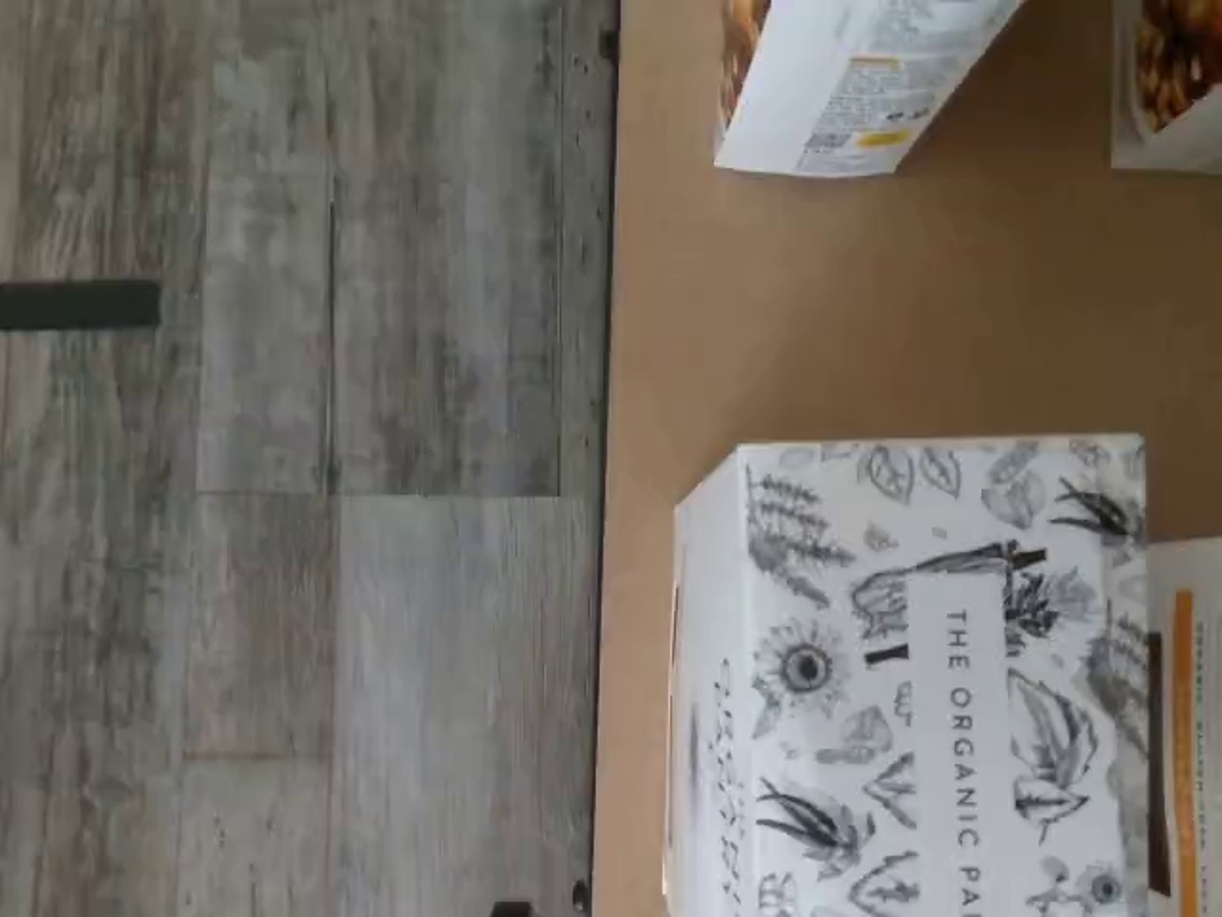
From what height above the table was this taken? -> 14.1 in
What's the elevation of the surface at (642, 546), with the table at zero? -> 0.0 in
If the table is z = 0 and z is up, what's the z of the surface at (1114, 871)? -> 7.4 in
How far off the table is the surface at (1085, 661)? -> 7.3 in
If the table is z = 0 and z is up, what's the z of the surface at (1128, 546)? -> 7.1 in
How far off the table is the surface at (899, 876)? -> 7.3 in
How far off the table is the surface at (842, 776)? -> 7.2 in
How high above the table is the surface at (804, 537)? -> 7.1 in
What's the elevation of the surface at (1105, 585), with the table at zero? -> 7.2 in
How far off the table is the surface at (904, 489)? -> 7.2 in
